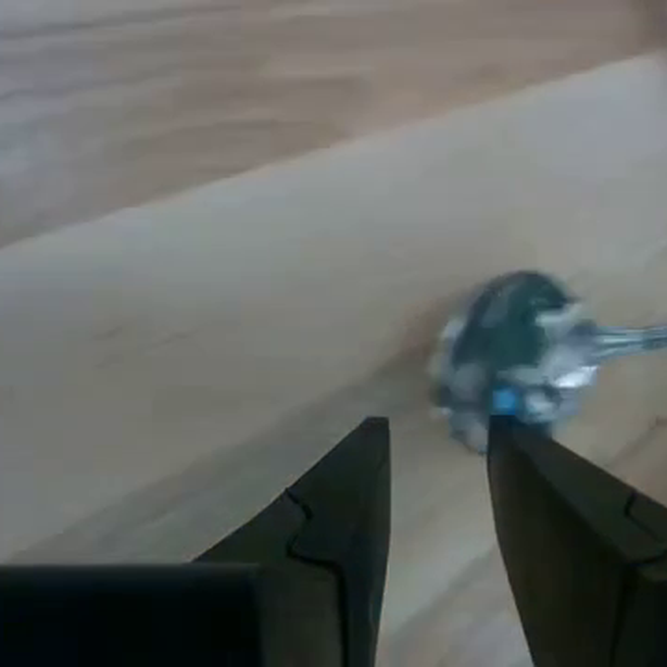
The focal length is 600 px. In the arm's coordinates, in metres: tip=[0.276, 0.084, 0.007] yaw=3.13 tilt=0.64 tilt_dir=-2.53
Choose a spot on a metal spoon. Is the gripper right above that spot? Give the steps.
Metal spoon: at (517, 352)
Spot straight below the gripper: (448, 444)
Gap right in the picture: about 0.016 m
Gap up in the picture: about 0.016 m
Picture right, in the arm's axes = (cos(yaw), sin(yaw)) = (cos(3.13), sin(3.13)) = (-1.000, 0.012)
Picture up, in the arm's axes = (-sin(yaw), cos(yaw)) = (-0.012, -1.000)
Move = gap right * picture right + gap up * picture up = 0.016 * (-1.000, 0.012) + 0.016 * (-0.012, -1.000) = (-0.016, -0.016) m
Goal = tip + move = (0.276, 0.084) + (-0.016, -0.016) = (0.260, 0.068) m
Length of the move = sqrt((-0.016)^2 + (-0.016)^2) = 0.023 m
Lined up (within 0.02 m)? 0.023 >= 0.02, so no
